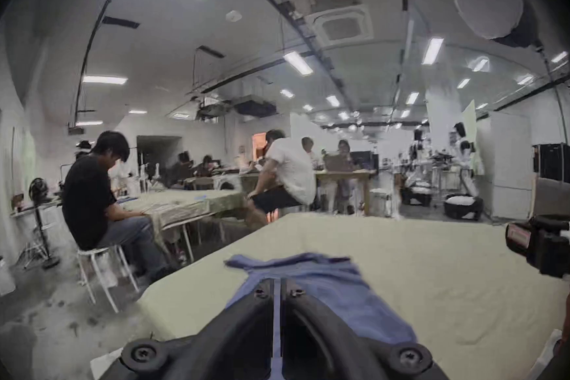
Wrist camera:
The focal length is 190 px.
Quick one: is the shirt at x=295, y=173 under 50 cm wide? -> yes
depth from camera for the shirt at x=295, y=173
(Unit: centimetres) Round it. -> 170 cm
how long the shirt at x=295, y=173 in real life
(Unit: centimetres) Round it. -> 68 cm
